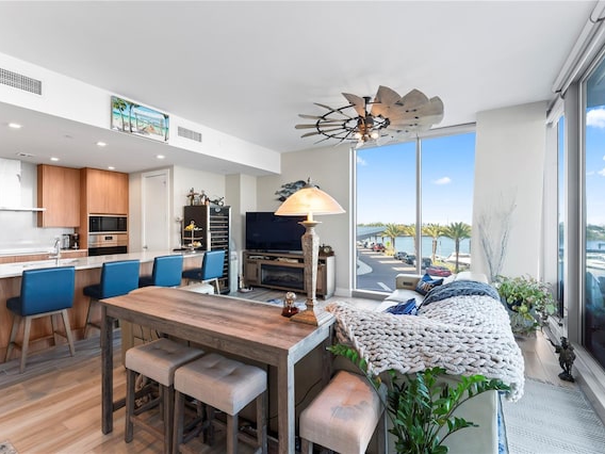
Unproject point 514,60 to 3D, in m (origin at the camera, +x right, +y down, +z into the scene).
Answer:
(2.02, -1.59, 2.74)

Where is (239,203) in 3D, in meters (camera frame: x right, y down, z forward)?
(-1.39, -0.52, 6.10)

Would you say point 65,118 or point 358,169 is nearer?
point 65,118

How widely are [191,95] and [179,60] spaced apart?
2.37ft

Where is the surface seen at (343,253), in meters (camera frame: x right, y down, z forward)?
(0.78, 0.50, 5.46)

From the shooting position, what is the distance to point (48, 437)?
5.83ft

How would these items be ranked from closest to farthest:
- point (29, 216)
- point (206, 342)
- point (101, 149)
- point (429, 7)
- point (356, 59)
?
point (206, 342), point (429, 7), point (356, 59), point (101, 149), point (29, 216)

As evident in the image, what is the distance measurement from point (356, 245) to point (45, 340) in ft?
15.3

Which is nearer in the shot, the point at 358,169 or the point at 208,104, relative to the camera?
the point at 208,104

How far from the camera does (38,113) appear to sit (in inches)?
104

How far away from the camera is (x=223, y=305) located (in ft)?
6.00

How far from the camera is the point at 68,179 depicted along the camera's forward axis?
541cm

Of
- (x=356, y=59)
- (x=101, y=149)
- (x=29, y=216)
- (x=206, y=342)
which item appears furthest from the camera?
(x=29, y=216)

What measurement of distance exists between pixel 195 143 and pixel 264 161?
1685 mm

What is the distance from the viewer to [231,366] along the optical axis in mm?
1538

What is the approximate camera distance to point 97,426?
6.19 ft

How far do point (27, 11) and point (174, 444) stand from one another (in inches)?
118

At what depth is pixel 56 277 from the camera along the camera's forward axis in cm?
266

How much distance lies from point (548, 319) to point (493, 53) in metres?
3.14

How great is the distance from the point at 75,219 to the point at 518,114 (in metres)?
7.67

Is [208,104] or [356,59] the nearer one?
[356,59]

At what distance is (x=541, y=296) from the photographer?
3097mm

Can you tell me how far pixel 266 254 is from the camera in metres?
5.96
